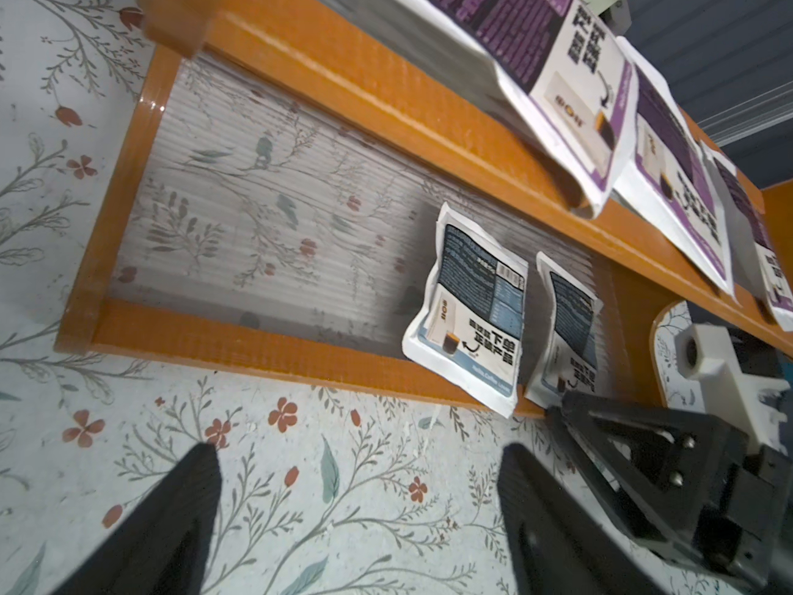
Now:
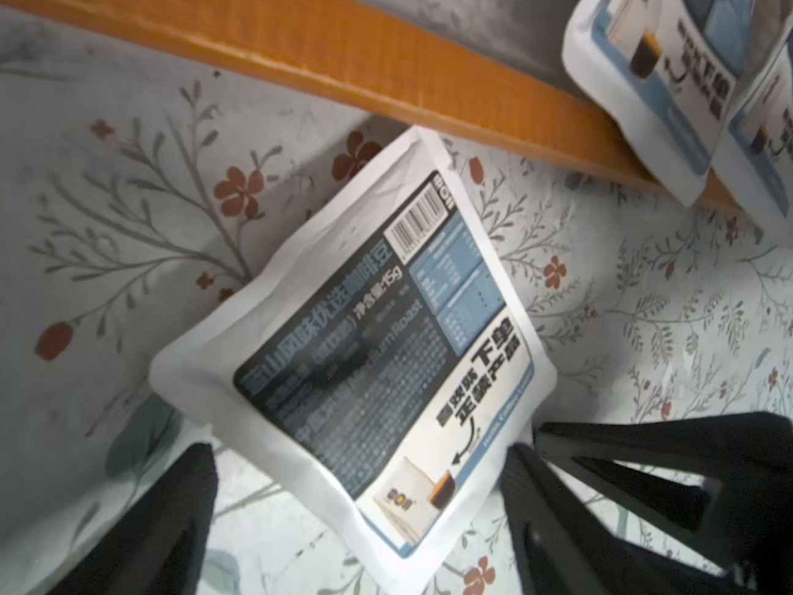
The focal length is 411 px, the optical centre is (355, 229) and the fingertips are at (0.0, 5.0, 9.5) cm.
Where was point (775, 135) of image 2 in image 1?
[570, 376]
